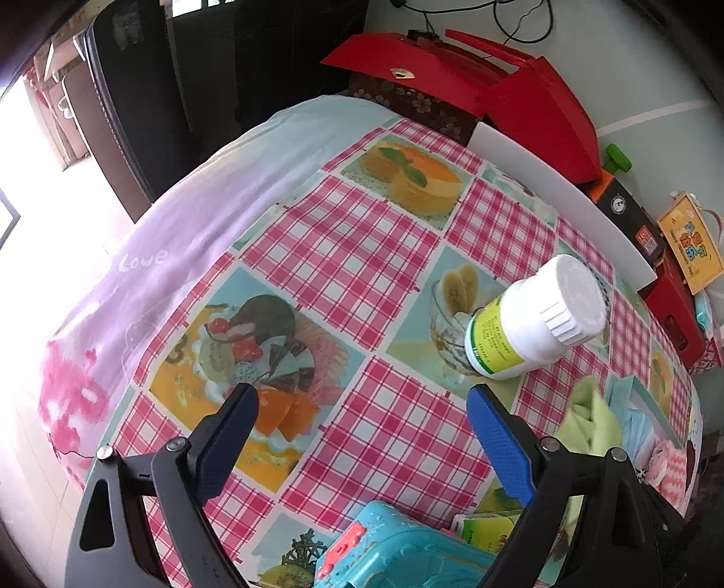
The surface at <498, 108> is at a depth of 11 inches.
The distance from the camera to the surface at <301, 416> is 6 inches.
distance from the surface at <498, 108> to the surface at <301, 416> is roughly 17 inches
The surface at <497, 264> lies at roughly 9 inches from the camera.
Looking through the camera, the surface at <550, 189> is about 12 inches away.
Looking through the camera, the surface at <279, 334> is about 7 inches away.
The estimated depth of the surface at <245, 248> from the camera is 8 inches.
Measured in 3D, the distance from the surface at <497, 401> to the surface at <497, 264> is 7 inches.
